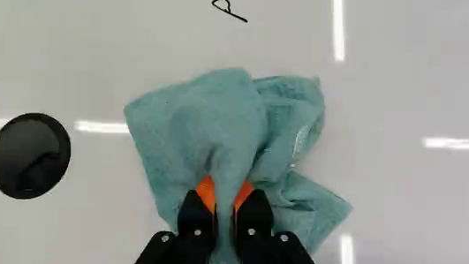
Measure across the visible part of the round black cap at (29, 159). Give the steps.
True span ≈ 9.1 cm
Edges: (29, 113), (29, 199)
Span in the image = 199 - 113 = 86 px
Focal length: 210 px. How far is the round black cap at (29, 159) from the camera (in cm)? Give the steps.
Depth = focal length × true span / span in the image = 210 × 9.1 / 86 = 22.2 cm
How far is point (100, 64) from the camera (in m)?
0.232
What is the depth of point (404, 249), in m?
0.200
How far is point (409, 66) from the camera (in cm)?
22.7
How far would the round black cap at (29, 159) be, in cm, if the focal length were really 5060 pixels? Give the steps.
Depth = focal length × true span / span in the image = 5060 × 9.1 / 86 = 535.4 cm
